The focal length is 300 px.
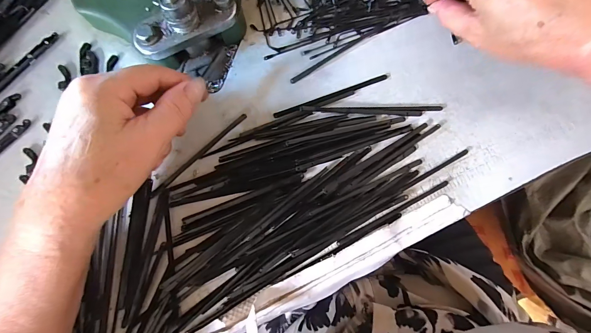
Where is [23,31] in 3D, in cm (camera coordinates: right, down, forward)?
(-23.6, -11.7, 26.3)

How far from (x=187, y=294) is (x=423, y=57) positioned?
0.271 meters

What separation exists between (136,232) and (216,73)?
14.4 cm

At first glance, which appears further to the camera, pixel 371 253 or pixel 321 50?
pixel 321 50

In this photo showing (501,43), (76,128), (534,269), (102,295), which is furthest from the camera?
(534,269)

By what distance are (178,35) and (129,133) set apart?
0.096m

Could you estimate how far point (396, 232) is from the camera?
0.234m

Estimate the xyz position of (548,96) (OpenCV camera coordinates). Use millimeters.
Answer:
(209, -57, 250)

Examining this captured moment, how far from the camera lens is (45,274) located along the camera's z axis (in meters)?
0.158

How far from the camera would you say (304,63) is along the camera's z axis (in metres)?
0.257

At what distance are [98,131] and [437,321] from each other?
29.0cm

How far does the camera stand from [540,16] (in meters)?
0.181

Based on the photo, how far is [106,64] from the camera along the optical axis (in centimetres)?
25.9

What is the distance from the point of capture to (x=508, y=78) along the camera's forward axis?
0.832 feet

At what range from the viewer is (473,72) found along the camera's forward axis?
0.847ft

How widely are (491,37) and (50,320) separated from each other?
0.323m

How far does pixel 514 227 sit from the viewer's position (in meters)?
0.479

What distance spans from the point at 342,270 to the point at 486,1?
0.675 feet

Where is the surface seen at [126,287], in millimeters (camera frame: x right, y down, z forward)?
(-127, 90, 227)

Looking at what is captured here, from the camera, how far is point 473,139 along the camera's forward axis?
248mm

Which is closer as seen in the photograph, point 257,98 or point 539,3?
point 539,3

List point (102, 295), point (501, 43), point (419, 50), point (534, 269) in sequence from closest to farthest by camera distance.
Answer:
point (501, 43) → point (102, 295) → point (419, 50) → point (534, 269)

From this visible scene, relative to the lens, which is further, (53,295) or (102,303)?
(102,303)
